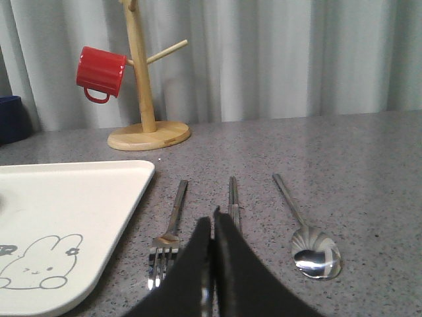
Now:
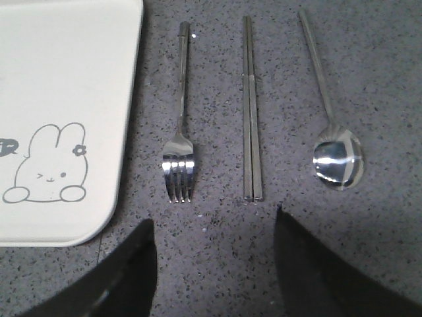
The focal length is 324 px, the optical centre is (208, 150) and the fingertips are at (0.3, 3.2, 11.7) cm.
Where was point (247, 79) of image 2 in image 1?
[232, 206]
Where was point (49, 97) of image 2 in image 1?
[59, 219]
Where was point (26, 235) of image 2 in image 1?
out of view
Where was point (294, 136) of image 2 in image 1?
[274, 242]
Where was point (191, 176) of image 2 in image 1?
[174, 261]
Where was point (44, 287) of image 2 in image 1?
out of view
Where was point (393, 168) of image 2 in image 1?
[370, 264]
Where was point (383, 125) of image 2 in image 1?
[353, 235]
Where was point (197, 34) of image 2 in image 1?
[193, 186]
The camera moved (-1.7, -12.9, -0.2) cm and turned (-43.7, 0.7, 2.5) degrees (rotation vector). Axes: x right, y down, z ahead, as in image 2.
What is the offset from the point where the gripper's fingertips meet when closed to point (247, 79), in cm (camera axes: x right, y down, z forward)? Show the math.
Match in image 1: (232, 206)
Lens distortion: small
Corrected for the turn = (232, 206) rotated by (43.7, -0.7, -2.5) degrees = (228, -69)
Shift in y = -69 − 79 = -148 px
Pixels from centre = -69 − 150 = -219 px
Depth = (focal length × move down − pixels from centre × move ahead) / shift = (324 × (-12.9) − (-219) × (-0.2)) / (-148) = (-4179.6 − 43.8) / (-148) = -4223.4 / (-148) = 28.5 cm
Right of the camera = (x − centre x) × depth / focal length = (247 − 208) × 28.5 / 324 = 3.4 cm
Down from the camera = (y − centre y) × depth / focal length = (79 − 150) × 28.5 / 324 = -6.2 cm
Offset = (right, down, depth) − fingertips = (3.4, -6.2, 28.5) − (0.3, 3.2, 11.7) = (3.1, -9.4, 16.8) cm
Would the fingertips close on that exact spot? no
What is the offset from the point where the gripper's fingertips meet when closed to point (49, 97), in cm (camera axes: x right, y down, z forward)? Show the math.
Match in image 1: (59, 219)
Lens distortion: small
Corrected for the turn = (59, 219) rotated by (43.7, -0.7, -2.5) degrees = (30, -42)
Shift in y = -42 − 97 = -139 px
Pixels from centre = -42 − 150 = -192 px
Depth = (focal length × move down − pixels from centre × move ahead) / shift = (324 × (-12.9) − (-192) × (-0.2)) / (-139) = (-4179.6 − 38.4) / (-139) = -4218 / (-139) = 30.3 cm
Right of the camera = (x − centre x) × depth / focal length = (49 − 208) × 30.3 / 324 = -14.9 cm
Down from the camera = (y − centre y) × depth / focal length = (97 − 150) × 30.3 / 324 = -5.0 cm
Offset = (right, down, depth) − fingertips = (-14.9, -5.0, 30.3) − (0.3, 3.2, 11.7) = (-15.2, -8.2, 18.6) cm
Would the fingertips close on that exact spot? no
